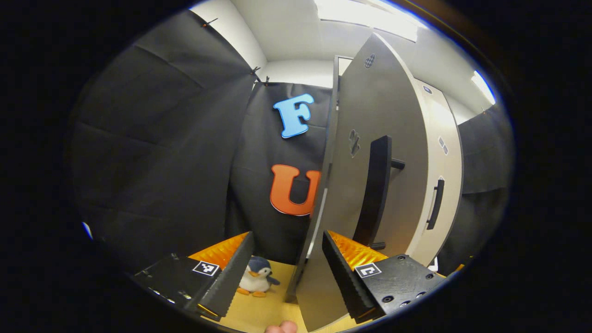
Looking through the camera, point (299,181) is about 35.6in away.
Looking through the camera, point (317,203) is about 13.4in away.
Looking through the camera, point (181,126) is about 19.0in away.
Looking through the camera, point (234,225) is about 33.1in away.
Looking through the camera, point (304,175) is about 36.1in away.
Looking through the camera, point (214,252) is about 3.4in away.
